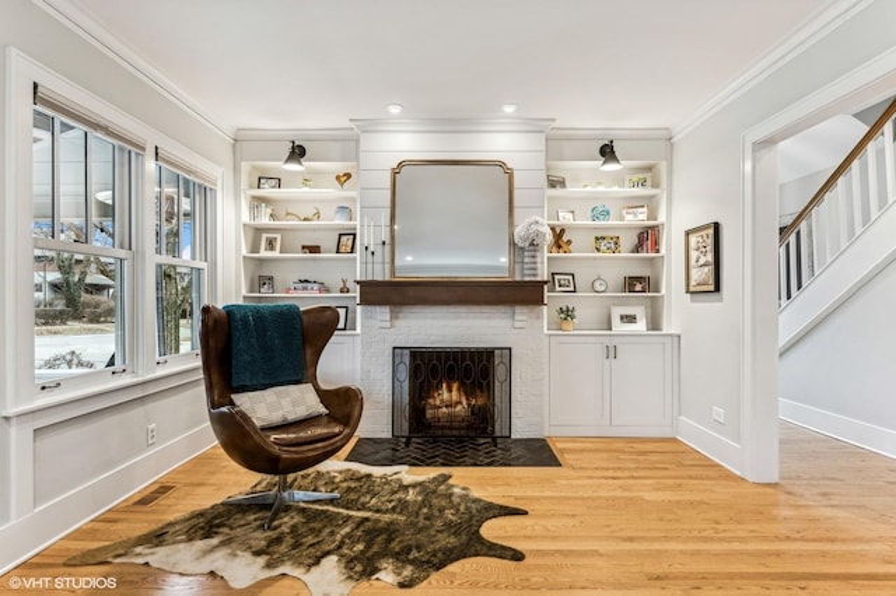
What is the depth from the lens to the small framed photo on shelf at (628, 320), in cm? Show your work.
Edge pixels: (610, 318), (646, 318)
Physical size across the line of sight ≈ 33.7 cm
Size in pixels = 646 - 610 = 36 px
Focal length ≈ 450 px
Depth = focal length × physical size / size in pixels = 450 × 33.7 / 36 = 421.3 cm
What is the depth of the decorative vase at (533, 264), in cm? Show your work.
Edge pixels: (531, 245), (531, 279)
Physical size across the line of sight ≈ 29.0 cm
Size in pixels = 279 - 245 = 34 px
Depth = focal length × physical size / size in pixels = 450 × 29.0 / 34 = 383.8 cm
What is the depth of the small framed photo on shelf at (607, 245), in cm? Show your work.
Edge pixels: (594, 244), (621, 244)
Physical size across the line of sight ≈ 25.3 cm
Size in pixels = 621 - 594 = 27 px
Depth = focal length × physical size / size in pixels = 450 × 25.3 / 27 = 421.7 cm
